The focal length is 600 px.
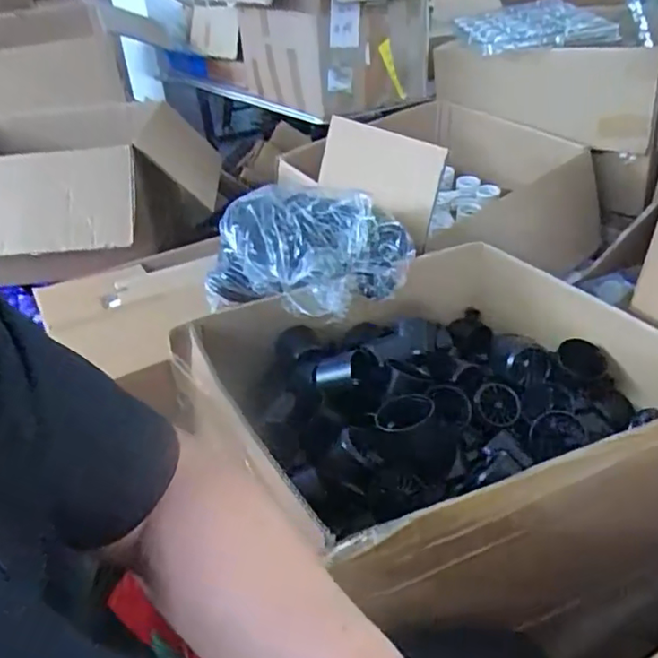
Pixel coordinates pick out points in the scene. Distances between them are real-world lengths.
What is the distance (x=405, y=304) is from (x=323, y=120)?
765 mm

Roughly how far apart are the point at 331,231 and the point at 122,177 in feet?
1.900

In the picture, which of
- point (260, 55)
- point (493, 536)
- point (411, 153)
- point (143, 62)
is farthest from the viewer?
point (143, 62)

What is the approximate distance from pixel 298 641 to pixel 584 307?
58.8 cm

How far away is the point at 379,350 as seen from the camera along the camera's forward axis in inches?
29.65

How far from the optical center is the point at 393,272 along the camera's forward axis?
811 millimetres

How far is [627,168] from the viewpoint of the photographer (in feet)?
4.503

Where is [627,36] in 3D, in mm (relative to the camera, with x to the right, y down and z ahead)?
(683, -671, 1365)

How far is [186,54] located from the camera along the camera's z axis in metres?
2.051

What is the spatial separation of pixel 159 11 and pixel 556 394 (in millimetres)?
2063

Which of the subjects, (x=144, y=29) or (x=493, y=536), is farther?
(x=144, y=29)

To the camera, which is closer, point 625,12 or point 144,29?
point 625,12

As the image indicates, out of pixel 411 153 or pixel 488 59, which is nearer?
pixel 411 153

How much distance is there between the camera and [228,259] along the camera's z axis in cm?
84.5

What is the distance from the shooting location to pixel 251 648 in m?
0.318

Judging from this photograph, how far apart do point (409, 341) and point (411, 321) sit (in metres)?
0.030

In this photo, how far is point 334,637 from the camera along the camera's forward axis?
0.998 feet

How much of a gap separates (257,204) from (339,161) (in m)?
0.300

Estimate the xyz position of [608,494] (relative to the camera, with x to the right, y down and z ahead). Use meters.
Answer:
(0.263, 0.156, 0.560)

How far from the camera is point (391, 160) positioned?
97.0 centimetres

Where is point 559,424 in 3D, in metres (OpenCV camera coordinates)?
(0.256, 0.106, 0.660)

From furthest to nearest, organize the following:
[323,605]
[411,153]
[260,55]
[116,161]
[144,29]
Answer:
[144,29] > [260,55] > [116,161] > [411,153] > [323,605]

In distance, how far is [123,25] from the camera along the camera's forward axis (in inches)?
86.59
